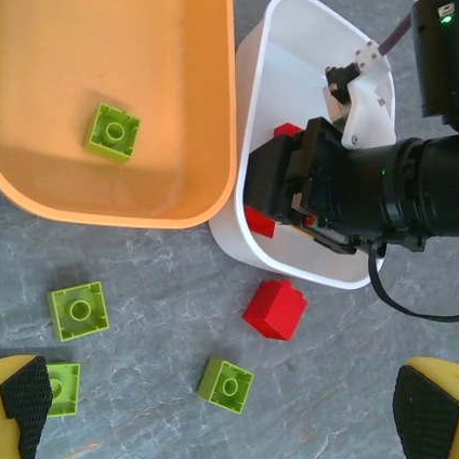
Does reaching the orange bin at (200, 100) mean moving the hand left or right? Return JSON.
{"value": "left"}
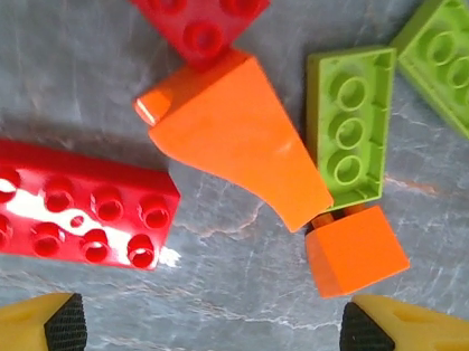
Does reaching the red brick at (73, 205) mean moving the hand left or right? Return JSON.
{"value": "left"}
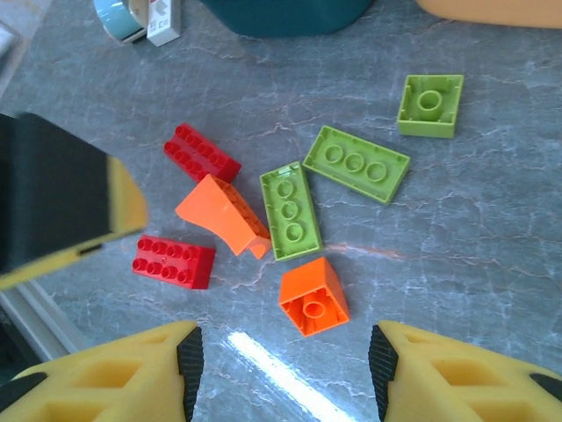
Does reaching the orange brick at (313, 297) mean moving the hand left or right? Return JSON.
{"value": "right"}
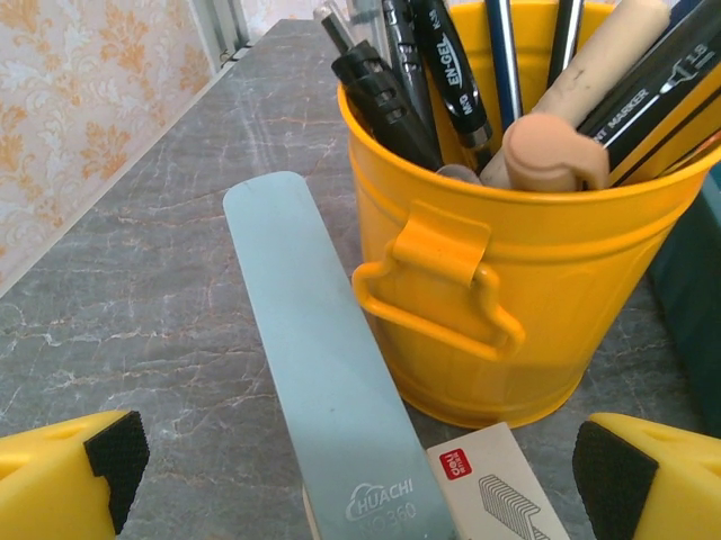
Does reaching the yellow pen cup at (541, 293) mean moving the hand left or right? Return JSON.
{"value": "right"}
